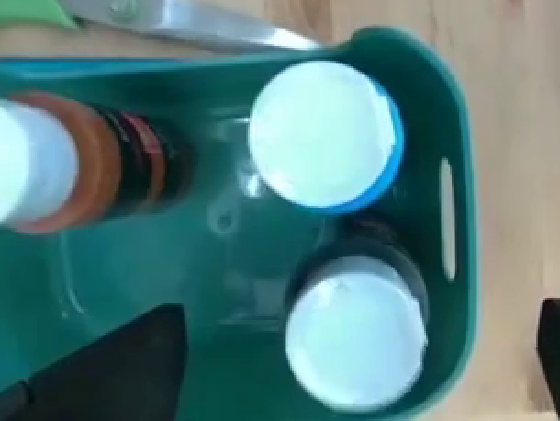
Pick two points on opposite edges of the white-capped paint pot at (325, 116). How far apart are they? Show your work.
Physical span ≈ 2.7 cm
Edges: (325, 61), (325, 212)
Span in pixels = 212 - 61 = 151 px
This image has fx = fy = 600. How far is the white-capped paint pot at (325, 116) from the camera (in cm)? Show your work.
Distance from the camera = focal length · physical span / span in pixels = 600 · 2.7 / 151 = 10.7 cm
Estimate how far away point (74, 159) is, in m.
0.132
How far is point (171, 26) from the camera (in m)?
0.206
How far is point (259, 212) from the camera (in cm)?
21.1
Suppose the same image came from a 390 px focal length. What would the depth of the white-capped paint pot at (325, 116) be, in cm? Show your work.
Distance from the camera = focal length · physical span / span in pixels = 390 · 2.7 / 151 = 7.0 cm
